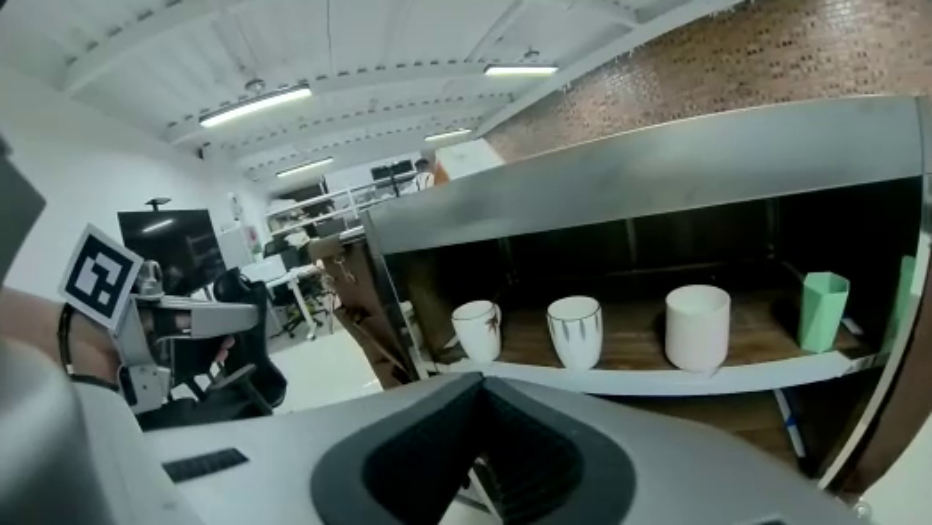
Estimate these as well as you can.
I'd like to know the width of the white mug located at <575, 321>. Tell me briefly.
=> I'd say 7.2 cm.
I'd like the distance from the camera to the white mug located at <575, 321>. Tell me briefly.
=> Somewhere near 33.9 cm.
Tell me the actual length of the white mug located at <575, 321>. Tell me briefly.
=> About 10.8 cm, I think.
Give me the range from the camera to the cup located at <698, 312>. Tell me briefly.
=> Roughly 27.3 cm from the viewpoint.
